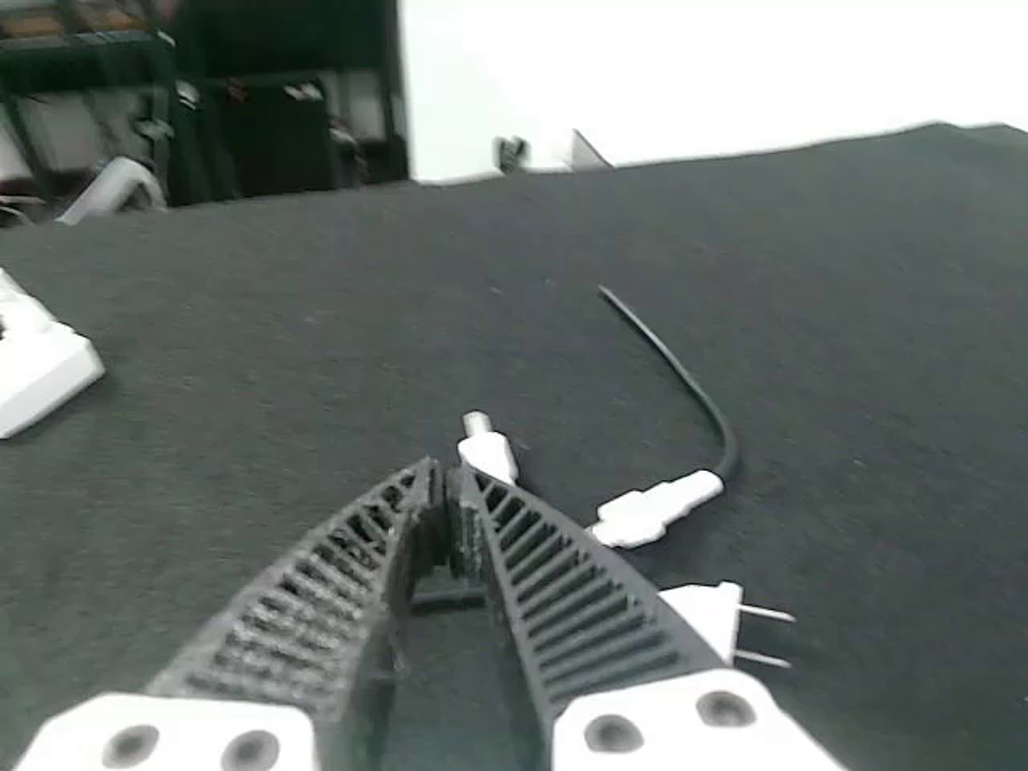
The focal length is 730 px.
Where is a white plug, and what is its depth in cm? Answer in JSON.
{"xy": [636, 518], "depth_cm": 24.1}
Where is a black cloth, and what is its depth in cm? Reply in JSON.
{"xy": [297, 346], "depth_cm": 33.2}
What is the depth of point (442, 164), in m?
1.639
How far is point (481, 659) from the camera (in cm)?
21.9
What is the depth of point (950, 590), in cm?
23.3
